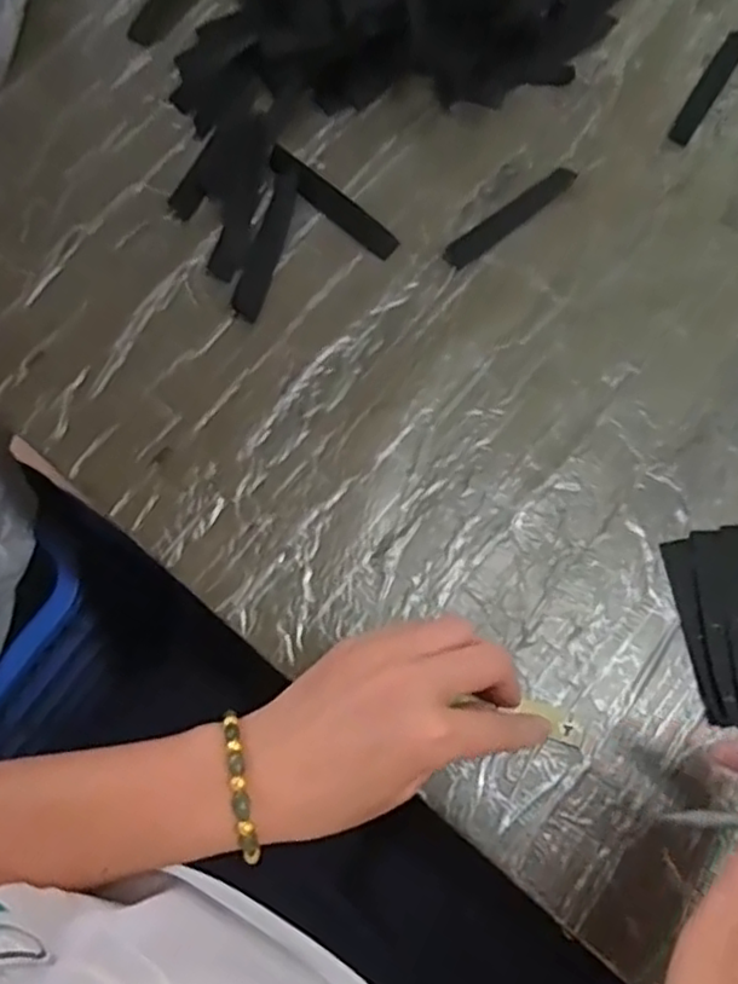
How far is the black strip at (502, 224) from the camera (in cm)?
43.4
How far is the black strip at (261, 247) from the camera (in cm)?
42.5
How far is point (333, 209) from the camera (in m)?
0.430
